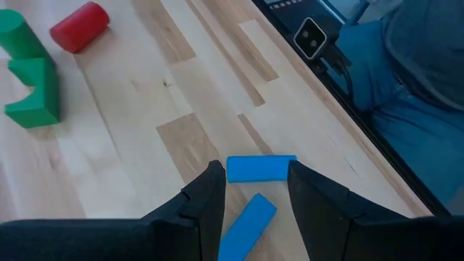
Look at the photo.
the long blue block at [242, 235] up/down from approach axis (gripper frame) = 10 centimeters down
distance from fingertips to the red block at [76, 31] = 27 centimeters
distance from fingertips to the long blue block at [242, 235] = 12 centimeters
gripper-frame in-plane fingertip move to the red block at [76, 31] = 19 centimeters left, 7 centimeters up
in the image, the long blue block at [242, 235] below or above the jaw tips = below
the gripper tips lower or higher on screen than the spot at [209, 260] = higher
